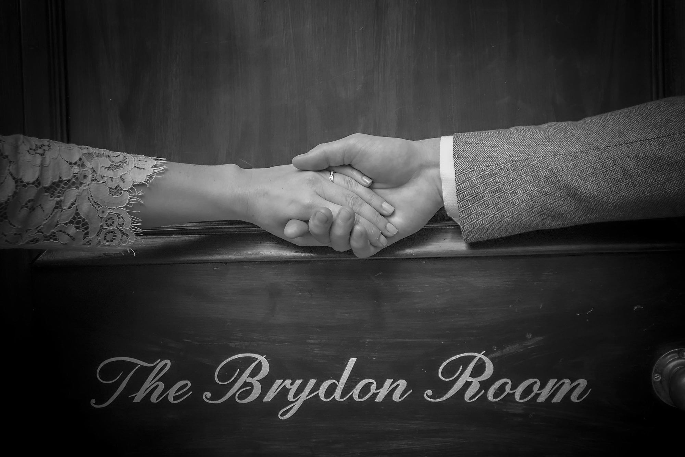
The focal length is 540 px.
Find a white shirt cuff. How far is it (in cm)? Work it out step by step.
Position in the image: (448, 177)
Opposite edges: (444, 136), (457, 223)
Size in pixels = sqrt((457 - 444)**2 + (223 - 136)**2) = 88 px
Physical size ~ 9.0 cm
Depth = focal length * physical size / size in pixels = 540 * 9.0 / 88 = 55.2 cm
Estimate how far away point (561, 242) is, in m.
0.57
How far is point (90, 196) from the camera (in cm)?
52.7
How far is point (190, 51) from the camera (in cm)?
67.8
